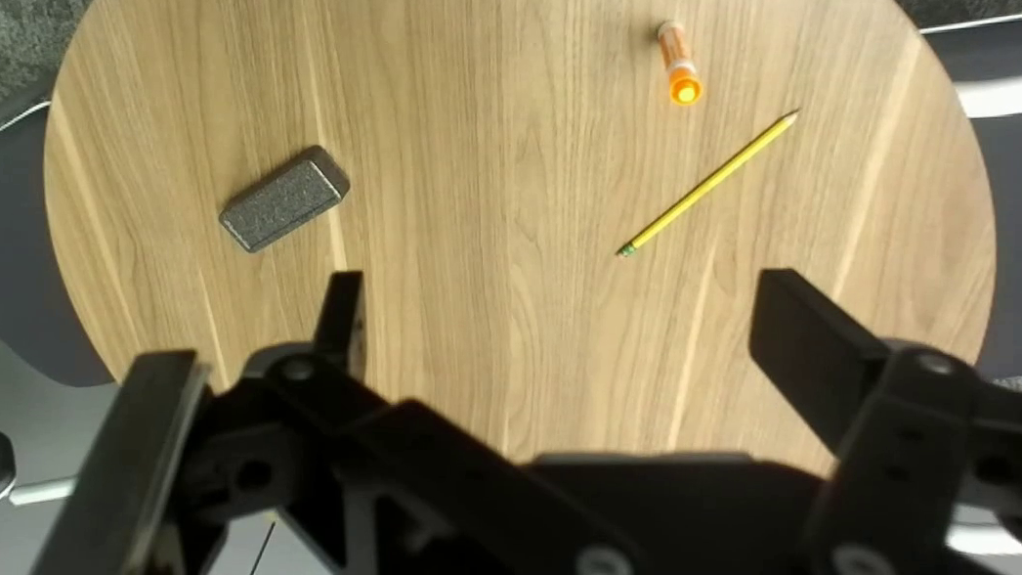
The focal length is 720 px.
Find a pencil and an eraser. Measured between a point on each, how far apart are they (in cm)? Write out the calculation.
Pencil: at (708, 184), depth ≈ 58.8 cm
Eraser: at (285, 199), depth ≈ 65.6 cm
Gap in the image plane ≈ 36.2 cm
Depth gap = 65.6 − 58.8 = 6.8 cm
Distance = √(gap in the image plane² + depth gap²) = √(36.2² + 6.8²) = 36.8 cm
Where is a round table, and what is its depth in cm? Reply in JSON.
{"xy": [445, 116], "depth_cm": 61.1}
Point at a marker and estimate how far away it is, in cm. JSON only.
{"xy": [674, 54], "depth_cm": 50.0}
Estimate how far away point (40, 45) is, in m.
1.754
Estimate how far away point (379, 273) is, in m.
0.714
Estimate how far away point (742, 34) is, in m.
0.525
